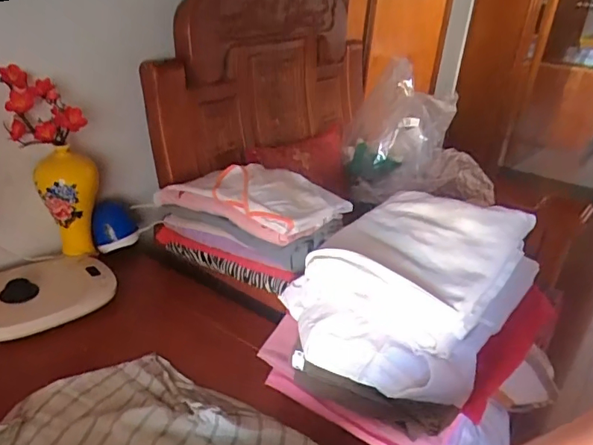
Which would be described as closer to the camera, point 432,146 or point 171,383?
point 171,383

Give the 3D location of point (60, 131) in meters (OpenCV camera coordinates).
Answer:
(-0.361, -0.139, 0.750)

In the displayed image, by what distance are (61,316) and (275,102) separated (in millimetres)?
611

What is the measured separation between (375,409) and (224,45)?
2.024 feet

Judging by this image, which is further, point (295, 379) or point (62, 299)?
point (62, 299)

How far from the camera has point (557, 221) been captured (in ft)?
4.21

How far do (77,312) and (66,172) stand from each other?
0.22m

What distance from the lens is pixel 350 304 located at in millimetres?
579

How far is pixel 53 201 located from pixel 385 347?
553 millimetres

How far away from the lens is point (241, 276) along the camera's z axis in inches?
30.45

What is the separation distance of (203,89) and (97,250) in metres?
0.34

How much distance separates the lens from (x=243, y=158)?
103.0cm

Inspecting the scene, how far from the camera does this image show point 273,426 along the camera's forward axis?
58.0 cm

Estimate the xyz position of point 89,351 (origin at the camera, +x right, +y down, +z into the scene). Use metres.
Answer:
(-0.286, 0.178, 0.681)

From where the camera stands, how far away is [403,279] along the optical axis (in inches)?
21.34

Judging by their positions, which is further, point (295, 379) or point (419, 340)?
point (295, 379)

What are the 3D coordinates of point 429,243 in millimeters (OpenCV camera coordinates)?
(162, 26, 633)

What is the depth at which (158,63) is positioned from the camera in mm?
846

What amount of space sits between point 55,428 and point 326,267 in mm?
366

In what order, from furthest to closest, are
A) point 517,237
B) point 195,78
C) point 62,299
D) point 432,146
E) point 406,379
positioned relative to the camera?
point 432,146 > point 195,78 > point 62,299 > point 517,237 > point 406,379

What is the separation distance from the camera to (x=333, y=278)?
1.905ft

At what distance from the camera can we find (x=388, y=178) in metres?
1.19

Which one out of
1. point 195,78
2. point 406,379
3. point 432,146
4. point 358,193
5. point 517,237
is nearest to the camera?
point 406,379
